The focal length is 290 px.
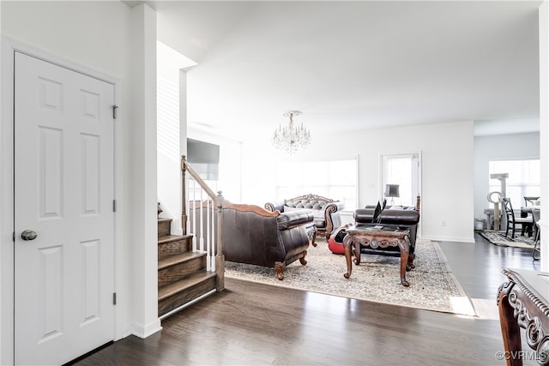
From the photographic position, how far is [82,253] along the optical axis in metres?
2.05

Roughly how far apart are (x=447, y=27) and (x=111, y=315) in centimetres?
380

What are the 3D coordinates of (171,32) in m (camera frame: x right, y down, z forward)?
(-0.99, -1.46, 2.77)

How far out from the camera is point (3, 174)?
165 cm

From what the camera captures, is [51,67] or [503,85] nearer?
[51,67]

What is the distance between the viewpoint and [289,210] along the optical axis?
23.6ft

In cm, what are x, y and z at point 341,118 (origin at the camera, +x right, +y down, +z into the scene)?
(145, -138, 618)

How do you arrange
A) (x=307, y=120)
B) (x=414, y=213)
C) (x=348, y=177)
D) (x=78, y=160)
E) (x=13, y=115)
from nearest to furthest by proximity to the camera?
(x=13, y=115) → (x=78, y=160) → (x=414, y=213) → (x=307, y=120) → (x=348, y=177)

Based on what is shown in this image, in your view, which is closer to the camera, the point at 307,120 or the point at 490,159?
the point at 307,120

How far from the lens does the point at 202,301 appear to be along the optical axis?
2.99 m

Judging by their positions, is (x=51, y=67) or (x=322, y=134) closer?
(x=51, y=67)

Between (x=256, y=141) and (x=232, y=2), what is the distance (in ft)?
21.2

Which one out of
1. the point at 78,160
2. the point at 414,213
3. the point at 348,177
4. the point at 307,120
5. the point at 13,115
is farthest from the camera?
the point at 348,177

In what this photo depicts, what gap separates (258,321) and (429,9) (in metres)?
3.04

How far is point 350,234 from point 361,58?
2.15 metres

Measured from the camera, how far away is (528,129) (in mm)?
7492

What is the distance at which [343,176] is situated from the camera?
7.86 meters

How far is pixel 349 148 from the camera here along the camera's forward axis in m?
7.68

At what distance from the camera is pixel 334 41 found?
2.93 metres

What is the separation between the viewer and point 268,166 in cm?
874

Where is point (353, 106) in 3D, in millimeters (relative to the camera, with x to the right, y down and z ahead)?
(1460, -1405, 5293)

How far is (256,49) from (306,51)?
55 centimetres

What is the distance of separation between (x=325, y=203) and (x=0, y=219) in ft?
20.6
